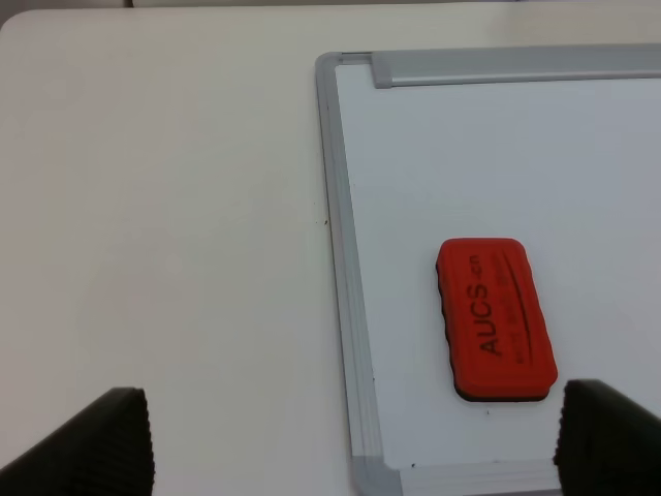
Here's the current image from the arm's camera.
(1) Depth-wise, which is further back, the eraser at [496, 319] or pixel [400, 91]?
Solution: Of the eraser at [496, 319] and pixel [400, 91], the one sitting further away is pixel [400, 91].
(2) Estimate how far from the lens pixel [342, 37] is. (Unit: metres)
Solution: The camera is separated from pixel [342, 37] by 0.514 metres.
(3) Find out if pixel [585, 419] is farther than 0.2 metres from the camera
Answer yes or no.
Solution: no
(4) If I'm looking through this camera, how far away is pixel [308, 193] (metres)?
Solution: Pixel [308, 193] lies at roughly 0.415 metres from the camera.
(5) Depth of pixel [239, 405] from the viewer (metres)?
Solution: From the lens, pixel [239, 405] is about 0.328 metres away.
